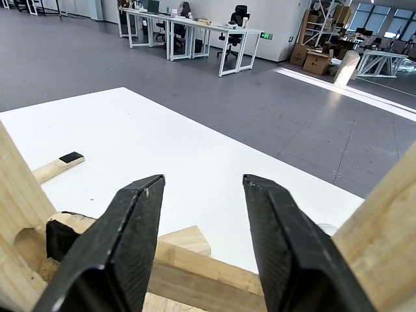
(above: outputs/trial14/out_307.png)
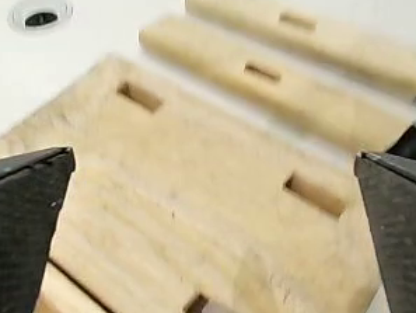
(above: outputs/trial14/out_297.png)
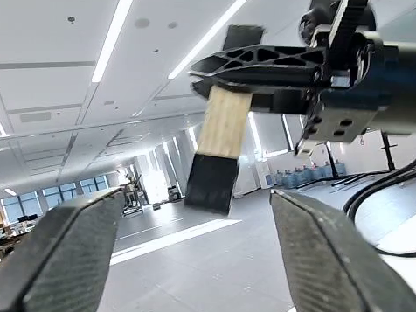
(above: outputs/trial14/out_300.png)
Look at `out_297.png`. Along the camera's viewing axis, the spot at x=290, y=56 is 33.4 centimetres out.
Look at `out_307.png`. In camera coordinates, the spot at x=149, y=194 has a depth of 7.5 centimetres.
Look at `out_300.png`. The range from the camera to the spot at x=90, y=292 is 6.9 centimetres.
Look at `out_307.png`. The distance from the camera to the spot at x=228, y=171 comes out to 37.4 centimetres.
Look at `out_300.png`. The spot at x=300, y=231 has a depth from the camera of 7.1 centimetres.
